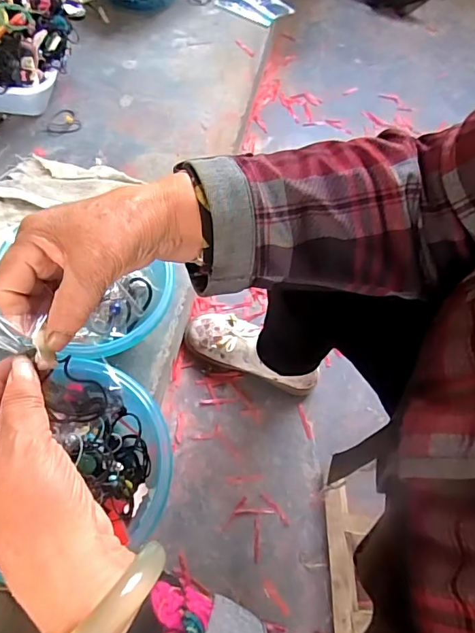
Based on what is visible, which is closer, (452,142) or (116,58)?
(452,142)

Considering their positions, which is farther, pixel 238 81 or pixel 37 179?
pixel 238 81

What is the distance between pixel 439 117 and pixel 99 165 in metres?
0.952

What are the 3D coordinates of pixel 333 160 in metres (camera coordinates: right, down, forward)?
(0.058, -0.106, 0.312)

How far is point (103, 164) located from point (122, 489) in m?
0.511

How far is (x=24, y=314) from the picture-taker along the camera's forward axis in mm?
252

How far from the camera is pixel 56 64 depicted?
70.2 cm

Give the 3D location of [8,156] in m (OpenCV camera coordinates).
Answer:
(-0.389, -0.268, 0.692)

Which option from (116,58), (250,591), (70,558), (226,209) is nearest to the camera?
(70,558)

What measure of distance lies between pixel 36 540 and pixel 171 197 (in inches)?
7.70

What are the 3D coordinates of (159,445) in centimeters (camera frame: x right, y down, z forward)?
(-9.9, 14.5, 52.0)

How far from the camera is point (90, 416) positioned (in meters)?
0.506

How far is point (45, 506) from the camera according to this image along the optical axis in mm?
191

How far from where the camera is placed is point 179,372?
791 millimetres

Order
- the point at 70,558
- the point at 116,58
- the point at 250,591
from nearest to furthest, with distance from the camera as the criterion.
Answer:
1. the point at 70,558
2. the point at 250,591
3. the point at 116,58

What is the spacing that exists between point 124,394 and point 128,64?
68.8cm

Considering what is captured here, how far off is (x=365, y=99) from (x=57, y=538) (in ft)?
4.198

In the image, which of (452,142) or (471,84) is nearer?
(452,142)

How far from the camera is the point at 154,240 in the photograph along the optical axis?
0.895ft

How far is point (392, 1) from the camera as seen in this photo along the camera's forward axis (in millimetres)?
1427

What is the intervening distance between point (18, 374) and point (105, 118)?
0.680m

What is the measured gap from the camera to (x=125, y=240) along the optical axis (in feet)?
0.828

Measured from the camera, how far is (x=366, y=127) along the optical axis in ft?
3.863
